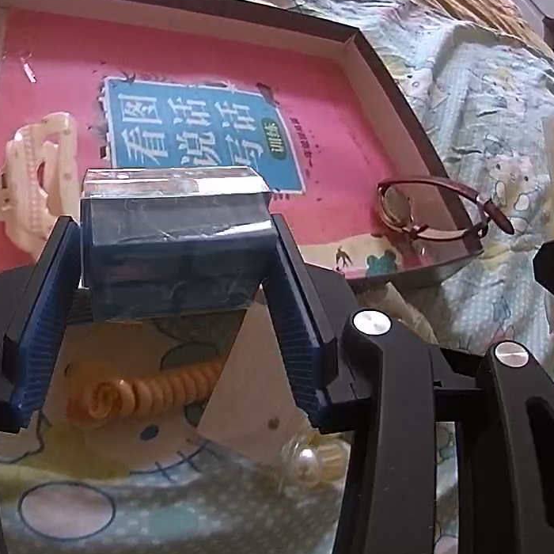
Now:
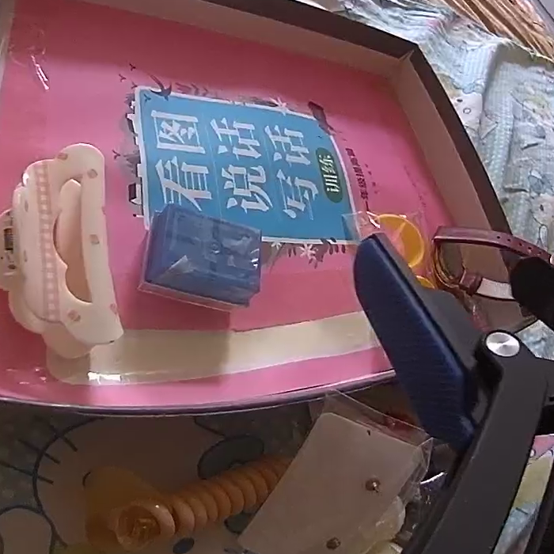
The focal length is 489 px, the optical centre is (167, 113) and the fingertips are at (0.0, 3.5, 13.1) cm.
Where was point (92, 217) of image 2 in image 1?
[65, 162]
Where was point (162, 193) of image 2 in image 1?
[127, 152]
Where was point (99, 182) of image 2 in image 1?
[71, 138]
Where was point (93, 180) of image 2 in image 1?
[67, 137]
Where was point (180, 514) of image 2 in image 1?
[139, 390]
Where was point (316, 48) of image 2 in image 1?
[266, 39]
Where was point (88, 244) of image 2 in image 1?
[63, 180]
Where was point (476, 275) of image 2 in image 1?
[419, 223]
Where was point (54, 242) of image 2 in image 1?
[38, 181]
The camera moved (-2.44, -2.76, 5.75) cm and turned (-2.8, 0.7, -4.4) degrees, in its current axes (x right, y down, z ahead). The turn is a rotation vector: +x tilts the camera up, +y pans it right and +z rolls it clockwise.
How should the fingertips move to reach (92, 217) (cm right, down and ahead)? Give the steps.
Match in image 1: (65, 162)
Lens distortion: small
With the camera's turn undone = (65, 162) rotated by (2.8, -0.7, 4.4) degrees = (57, 130)
Shift in y = 130 - 217 = -87 px
Pixels from centre = 130 - 113 = 17 px
Depth = (focal length × move down - pixels from centre × move ahead) / shift = (489 × (-2.76) - 17 × 5.75) / (-87) = (-1349.64 - 97.75) / (-87) = -1447.39 / (-87) = 16.6 cm
Right of the camera = (x - centre x) × depth / focal length = (92 - 167) × 16.6 / 489 = -2.5 cm
Down from the camera = (y - centre y) × depth / focal length = (217 - 113) × 16.6 / 489 = 3.5 cm
From the fingertips = (right, down, depth) - fingertips = (-2.5, 3.5, 16.6) - (0.0, 3.5, 13.1) = (-2.5, 0.0, 3.5) cm
Would the fingertips close on that exact spot? no
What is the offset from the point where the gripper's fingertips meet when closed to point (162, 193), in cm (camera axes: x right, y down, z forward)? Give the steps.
Match in image 1: (127, 152)
Lens distortion: small
With the camera's turn undone = (127, 152) rotated by (2.8, -0.7, 4.4) degrees = (119, 125)
Shift in y = 125 - 193 = -68 px
Pixels from centre = 125 - 113 = 12 px
Depth = (focal length × move down - pixels from centre × move ahead) / shift = (489 × (-2.76) - 12 × 5.75) / (-68) = (-1349.64 - 69) / (-68) = -1418.64 / (-68) = 20.9 cm
Right of the camera = (x - centre x) × depth / focal length = (162 - 167) × 20.9 / 489 = -0.2 cm
Down from the camera = (y - centre y) × depth / focal length = (193 - 113) × 20.9 / 489 = 3.4 cm
From the fingertips = (right, down, depth) - fingertips = (-0.2, 3.4, 20.9) - (0.0, 3.5, 13.1) = (-0.2, -0.1, 7.8) cm
Would the fingertips close on that exact spot? no
